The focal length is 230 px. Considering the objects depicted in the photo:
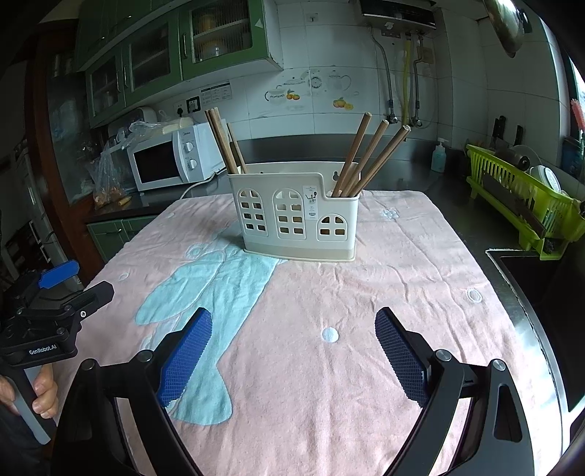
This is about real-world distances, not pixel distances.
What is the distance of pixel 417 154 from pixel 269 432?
1.232m

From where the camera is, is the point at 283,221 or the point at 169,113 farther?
the point at 169,113

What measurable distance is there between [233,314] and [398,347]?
240 mm

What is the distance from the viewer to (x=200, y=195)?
723 mm

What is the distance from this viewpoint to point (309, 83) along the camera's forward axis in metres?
0.868

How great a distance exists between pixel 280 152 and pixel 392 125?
1.954ft

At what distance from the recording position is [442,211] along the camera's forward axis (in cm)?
50.7

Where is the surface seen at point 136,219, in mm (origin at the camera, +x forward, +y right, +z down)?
(800, -668, -129)

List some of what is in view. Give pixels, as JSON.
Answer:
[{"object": "sink", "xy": [529, 271]}]

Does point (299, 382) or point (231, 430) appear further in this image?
point (299, 382)

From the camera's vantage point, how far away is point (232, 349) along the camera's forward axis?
0.787ft

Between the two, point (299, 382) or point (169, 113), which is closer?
point (299, 382)

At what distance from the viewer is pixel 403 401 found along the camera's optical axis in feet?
0.540

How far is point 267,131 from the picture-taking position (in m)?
1.039

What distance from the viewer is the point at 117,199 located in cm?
93.3

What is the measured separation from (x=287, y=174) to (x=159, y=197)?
30.73 inches

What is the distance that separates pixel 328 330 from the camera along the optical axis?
0.825 ft

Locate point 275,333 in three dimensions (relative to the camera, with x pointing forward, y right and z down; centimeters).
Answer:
(25.6, -1.9, 10.0)
